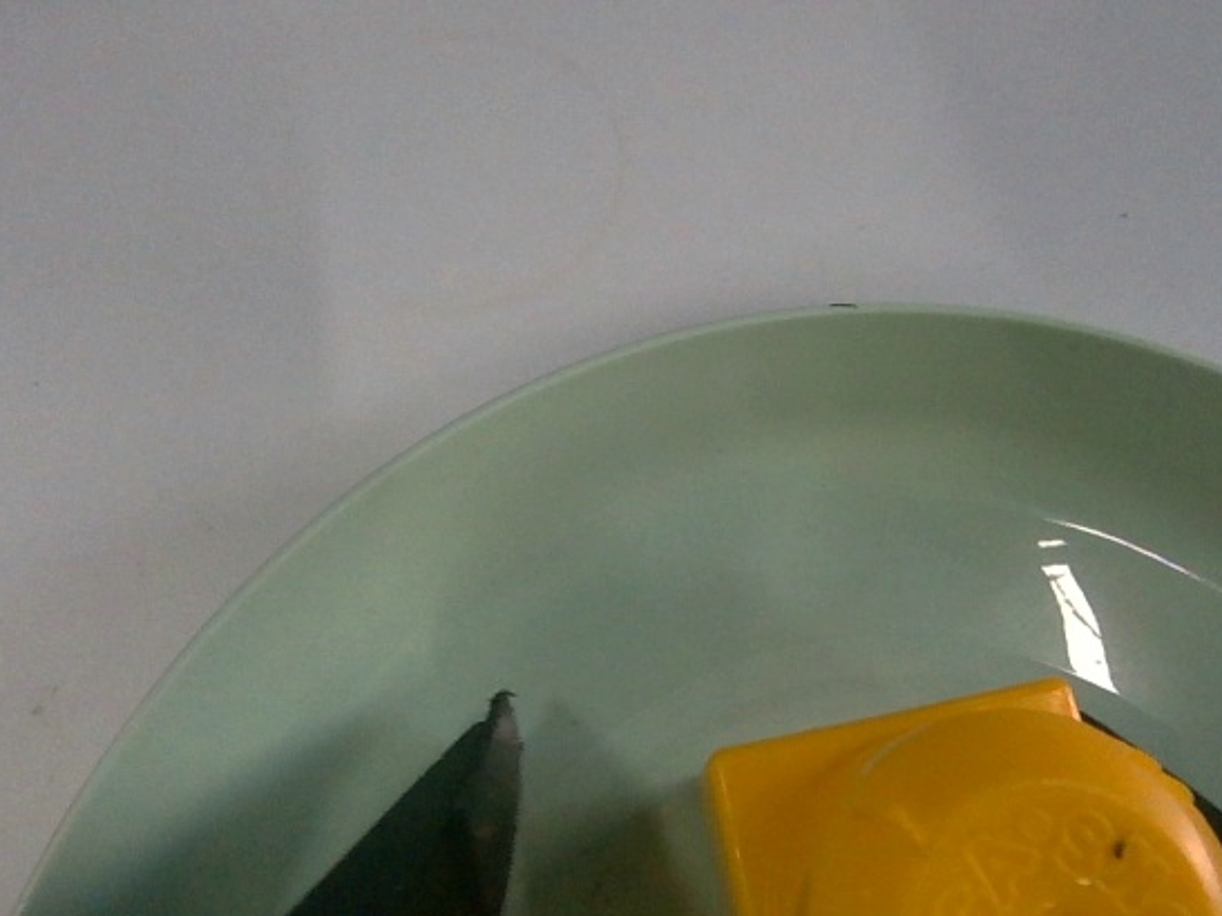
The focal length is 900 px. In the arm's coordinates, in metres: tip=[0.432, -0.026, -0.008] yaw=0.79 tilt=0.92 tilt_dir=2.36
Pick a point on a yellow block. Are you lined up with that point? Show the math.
Yellow block: pixel (977, 883)
Where the gripper would land, going straight down: (775, 760)
Gap right in the picture ≈ 0.011 m
Gap up in the picture ≈ -0.014 m
Picture right, in the arm's axes = (cos(yaw), sin(yaw)) = (cos(0.79), sin(0.79)) = (0.704, 0.710)
Picture up, in the arm's axes = (-sin(yaw), cos(yaw)) = (-0.710, 0.704)
Move = gap right × picture right + gap up × picture up = 0.011 × (0.704, 0.710) + (-0.014) × (-0.710, 0.704) = (0.018, -0.002) m
New position = tip + move = (0.432, -0.026) + (0.018, -0.002) = (0.450, -0.028) m
Length of the move = √(0.018² + (-0.002)²) = 0.018 m
Lined up (within 0.02 m)? 0.018 < 0.02, so yes
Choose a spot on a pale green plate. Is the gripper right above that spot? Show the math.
Pale green plate: pixel (724, 535)
Where the gripper would land, going straight down: (775, 760)
Gap right in the picture ≈ -0.004 m
Gap up in the picture ≈ 0.028 m
Picture right, in the arm's axes = (cos(yaw), sin(yaw)) = (cos(0.79), sin(0.79)) = (0.704, 0.710)
Picture up, in the arm's axes = (-sin(yaw), cos(yaw)) = (-0.710, 0.704)
Move = gap right × picture right + gap up × picture up = -0.004 × (0.704, 0.710) + 0.028 × (-0.710, 0.704) = (-0.023, 0.017) m
New position = tip + move = (0.432, -0.026) + (-0.023, 0.017) = (0.409, -0.009) m
Length of the move = √((-0.023)² + 0.017²) = 0.029 m
Lined up (within 0.02 m)? 0.029 ≥ 0.02, so no
